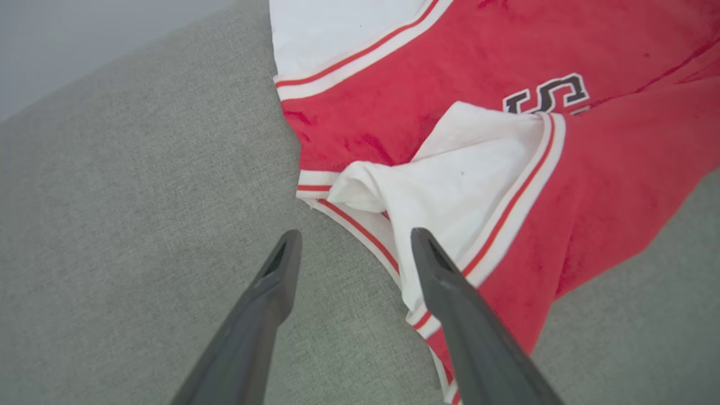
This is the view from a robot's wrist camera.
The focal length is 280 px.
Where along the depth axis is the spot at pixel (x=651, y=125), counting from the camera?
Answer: 0.194 m
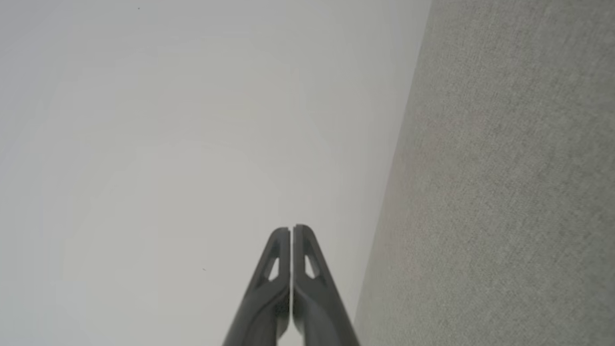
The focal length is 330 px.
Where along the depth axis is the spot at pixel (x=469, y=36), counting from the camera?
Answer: 0.252 m
